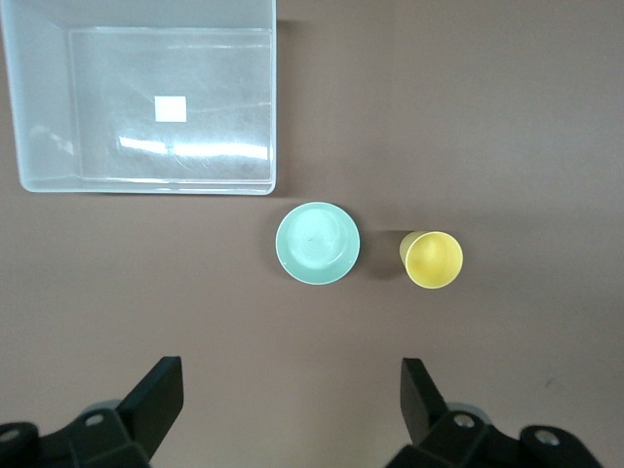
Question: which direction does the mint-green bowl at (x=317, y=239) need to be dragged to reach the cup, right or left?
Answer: right

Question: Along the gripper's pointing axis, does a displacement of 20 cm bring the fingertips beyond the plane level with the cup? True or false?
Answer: false

